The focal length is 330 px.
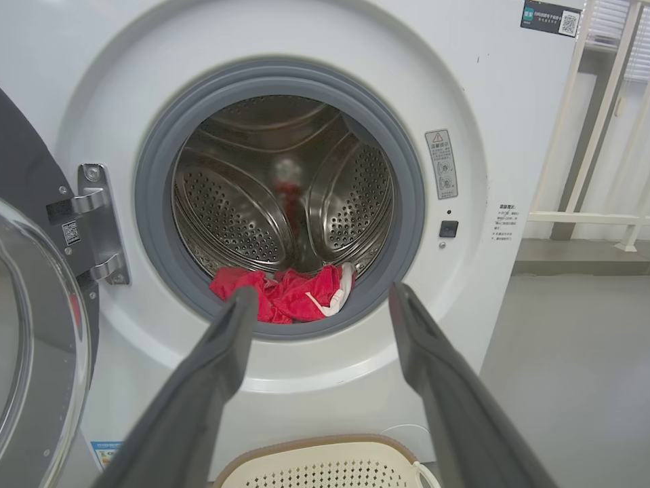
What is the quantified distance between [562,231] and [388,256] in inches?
65.36

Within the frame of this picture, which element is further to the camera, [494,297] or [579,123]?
[579,123]

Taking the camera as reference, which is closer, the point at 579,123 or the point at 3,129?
the point at 3,129

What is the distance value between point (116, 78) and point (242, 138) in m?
0.381

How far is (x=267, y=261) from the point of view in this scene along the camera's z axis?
81.1 cm

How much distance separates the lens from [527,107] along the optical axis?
35.4cm

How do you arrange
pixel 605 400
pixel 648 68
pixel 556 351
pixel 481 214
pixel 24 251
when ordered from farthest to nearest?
pixel 648 68
pixel 556 351
pixel 605 400
pixel 481 214
pixel 24 251

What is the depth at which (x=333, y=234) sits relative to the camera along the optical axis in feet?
2.576

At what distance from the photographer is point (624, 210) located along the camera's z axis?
4.937ft

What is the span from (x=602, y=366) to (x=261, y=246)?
3.293 feet

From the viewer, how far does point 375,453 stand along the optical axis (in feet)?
1.622

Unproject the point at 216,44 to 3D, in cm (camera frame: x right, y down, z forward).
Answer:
(-10.3, -19.0, 32.2)

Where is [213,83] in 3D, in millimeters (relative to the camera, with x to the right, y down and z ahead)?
(-109, -158, 333)

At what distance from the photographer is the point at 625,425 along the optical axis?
0.687 meters

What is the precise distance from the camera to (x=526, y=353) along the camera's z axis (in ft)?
3.021

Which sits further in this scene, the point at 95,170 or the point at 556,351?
the point at 556,351

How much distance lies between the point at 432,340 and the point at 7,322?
31.9 cm

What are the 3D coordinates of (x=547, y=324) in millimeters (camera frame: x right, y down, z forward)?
(748, 269, 1060)

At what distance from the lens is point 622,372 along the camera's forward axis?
84.8 centimetres

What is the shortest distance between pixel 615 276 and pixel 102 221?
1868 millimetres

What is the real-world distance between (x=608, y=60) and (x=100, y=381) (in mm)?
1953

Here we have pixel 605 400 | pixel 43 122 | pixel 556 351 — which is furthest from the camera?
pixel 556 351

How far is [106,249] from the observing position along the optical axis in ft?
1.227
